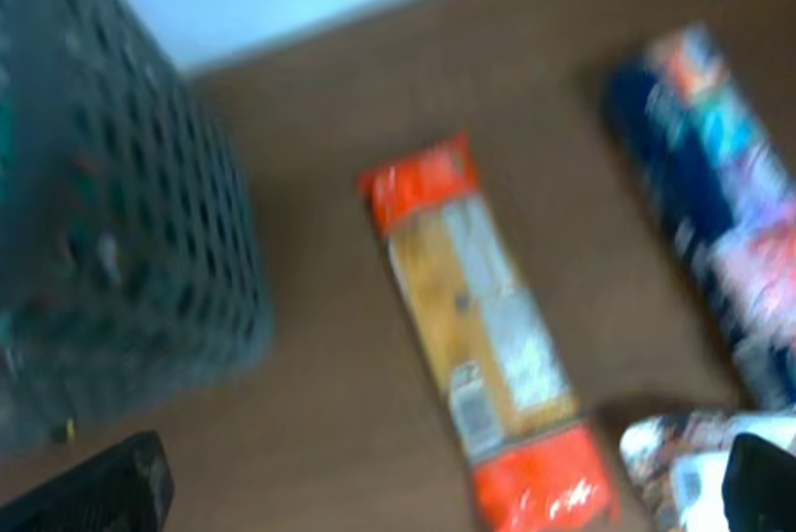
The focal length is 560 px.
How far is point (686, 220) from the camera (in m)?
0.388
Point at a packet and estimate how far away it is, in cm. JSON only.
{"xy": [497, 371], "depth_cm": 38.2}
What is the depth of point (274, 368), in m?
0.447
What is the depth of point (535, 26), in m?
0.509
